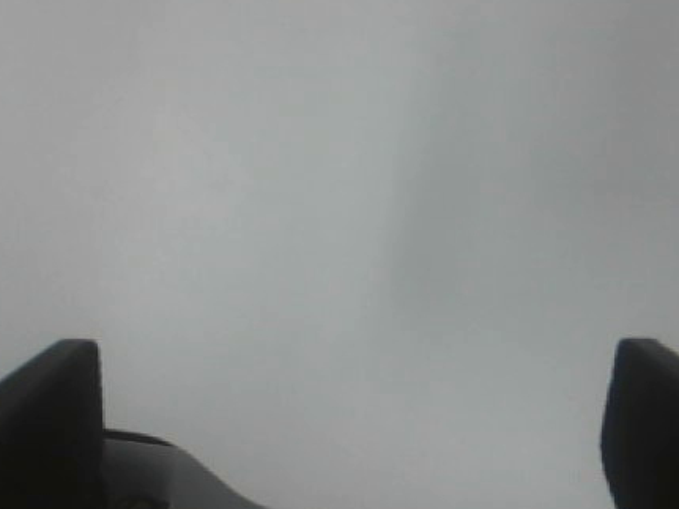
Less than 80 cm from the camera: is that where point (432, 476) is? yes
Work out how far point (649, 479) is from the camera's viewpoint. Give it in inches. Its depth is about 4.3 in.
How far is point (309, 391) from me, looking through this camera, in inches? Around 12.7 in.
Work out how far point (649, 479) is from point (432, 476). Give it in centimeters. Roughly 22.3 cm in a straight line.
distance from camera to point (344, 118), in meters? Depth: 0.309 m.
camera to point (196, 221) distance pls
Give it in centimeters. Approximately 31.6 cm.
